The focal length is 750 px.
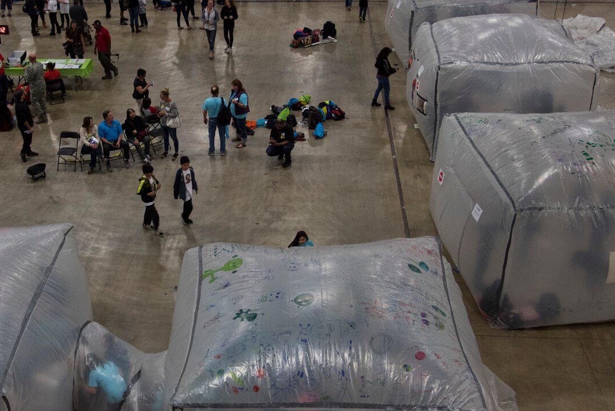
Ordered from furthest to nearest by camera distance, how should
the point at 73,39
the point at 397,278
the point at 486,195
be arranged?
the point at 73,39, the point at 486,195, the point at 397,278

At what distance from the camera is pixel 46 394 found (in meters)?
6.74

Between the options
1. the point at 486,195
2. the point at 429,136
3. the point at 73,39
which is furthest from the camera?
the point at 73,39

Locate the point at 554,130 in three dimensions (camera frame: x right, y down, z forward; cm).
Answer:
(294, -92, 953)

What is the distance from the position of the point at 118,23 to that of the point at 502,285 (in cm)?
1293

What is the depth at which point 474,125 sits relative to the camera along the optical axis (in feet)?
33.0

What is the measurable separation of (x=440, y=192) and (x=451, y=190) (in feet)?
1.47

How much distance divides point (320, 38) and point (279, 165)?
19.3 feet

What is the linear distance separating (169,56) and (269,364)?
1172 cm

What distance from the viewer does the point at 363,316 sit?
6483 millimetres

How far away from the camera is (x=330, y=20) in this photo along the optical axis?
18.7 meters

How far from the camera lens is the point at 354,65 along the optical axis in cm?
1621

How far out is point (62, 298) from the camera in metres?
7.40

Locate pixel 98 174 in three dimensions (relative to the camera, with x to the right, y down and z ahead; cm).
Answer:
(-346, -51, 1215)

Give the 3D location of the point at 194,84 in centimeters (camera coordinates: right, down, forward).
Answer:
(-231, -249, 1521)

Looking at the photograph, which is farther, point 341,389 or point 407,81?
point 407,81

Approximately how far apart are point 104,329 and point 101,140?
4866 millimetres

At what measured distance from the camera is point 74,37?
50.6 ft

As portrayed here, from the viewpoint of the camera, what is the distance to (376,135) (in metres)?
13.5

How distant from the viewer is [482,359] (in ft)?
27.7

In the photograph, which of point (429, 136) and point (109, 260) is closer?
point (109, 260)

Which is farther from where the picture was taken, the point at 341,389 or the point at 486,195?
the point at 486,195

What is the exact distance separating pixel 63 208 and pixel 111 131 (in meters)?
1.54
